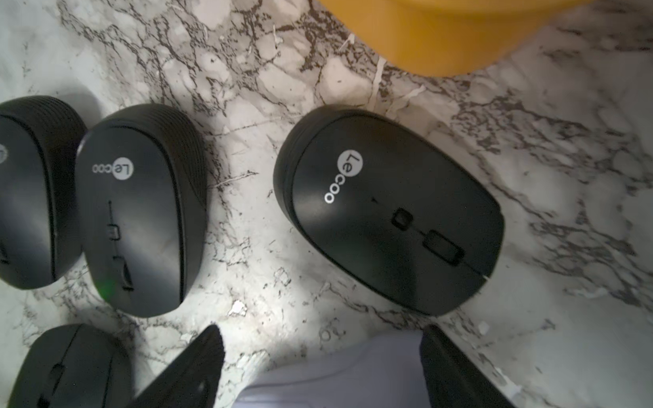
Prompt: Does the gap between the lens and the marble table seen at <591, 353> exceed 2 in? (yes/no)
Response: yes

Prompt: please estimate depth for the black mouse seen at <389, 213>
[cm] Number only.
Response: 9.5

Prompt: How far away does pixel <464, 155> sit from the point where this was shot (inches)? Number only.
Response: 4.6

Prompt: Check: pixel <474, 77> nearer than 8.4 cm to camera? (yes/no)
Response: no

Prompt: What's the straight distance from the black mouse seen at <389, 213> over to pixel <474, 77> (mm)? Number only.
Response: 73

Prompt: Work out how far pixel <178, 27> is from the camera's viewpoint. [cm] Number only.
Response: 14.1

